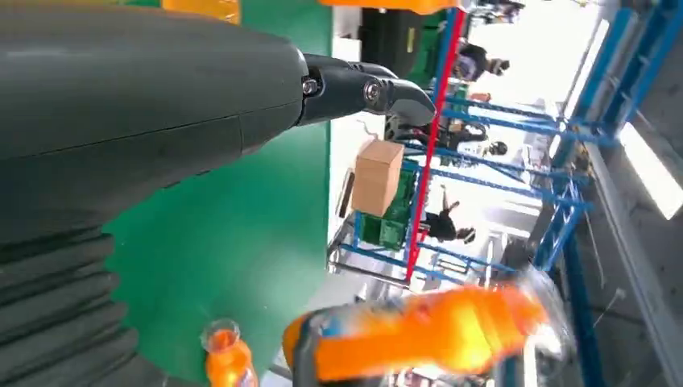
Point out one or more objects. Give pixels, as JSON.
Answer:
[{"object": "green table", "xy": [242, 234]}, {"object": "cardboard box", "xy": [377, 178]}, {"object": "blurred orange bottle", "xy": [420, 330]}]

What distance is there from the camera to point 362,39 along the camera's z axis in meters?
0.879

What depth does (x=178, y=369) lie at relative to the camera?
1.717 ft
